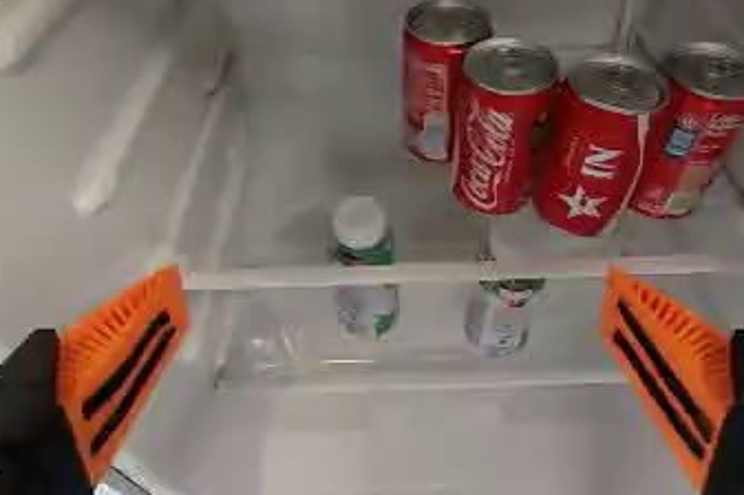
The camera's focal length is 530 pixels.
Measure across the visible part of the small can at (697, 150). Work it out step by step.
Actual size ≈ 10.6 cm
Endpoints: (683, 214), (721, 44)
Apparent size = sqrt((721 - 683)^2 + (214 - 44)^2) = 174 px
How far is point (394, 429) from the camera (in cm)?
60.6
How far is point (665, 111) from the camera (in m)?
0.297
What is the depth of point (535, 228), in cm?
35.8
